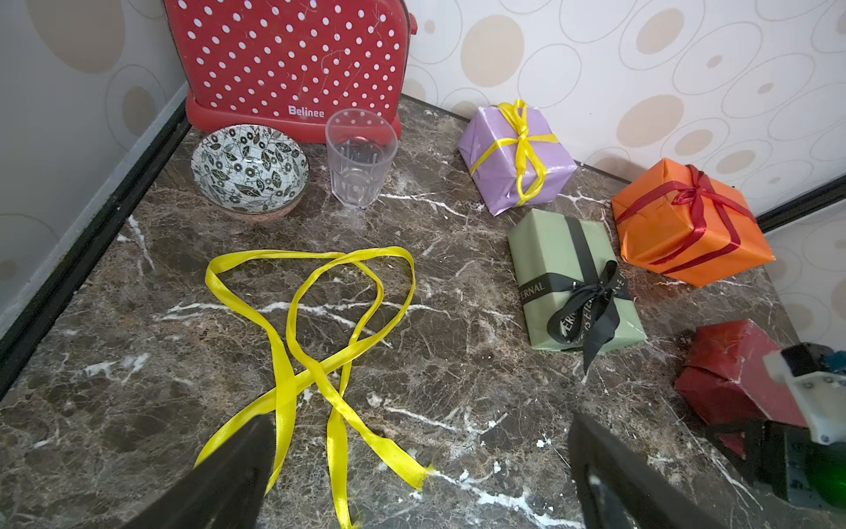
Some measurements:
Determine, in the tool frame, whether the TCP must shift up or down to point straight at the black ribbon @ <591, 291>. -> down
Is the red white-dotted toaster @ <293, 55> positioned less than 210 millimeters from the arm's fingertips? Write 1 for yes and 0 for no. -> 0
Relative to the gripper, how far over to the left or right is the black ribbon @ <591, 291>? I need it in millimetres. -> right: 211 millimeters
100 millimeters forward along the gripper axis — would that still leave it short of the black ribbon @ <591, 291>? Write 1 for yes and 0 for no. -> 1
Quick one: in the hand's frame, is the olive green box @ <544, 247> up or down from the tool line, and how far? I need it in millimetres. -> down: 70 millimeters
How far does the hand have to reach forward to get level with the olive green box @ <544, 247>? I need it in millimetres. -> about 297 millimeters
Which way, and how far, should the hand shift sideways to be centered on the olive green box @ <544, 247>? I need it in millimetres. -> right: 167 millimeters
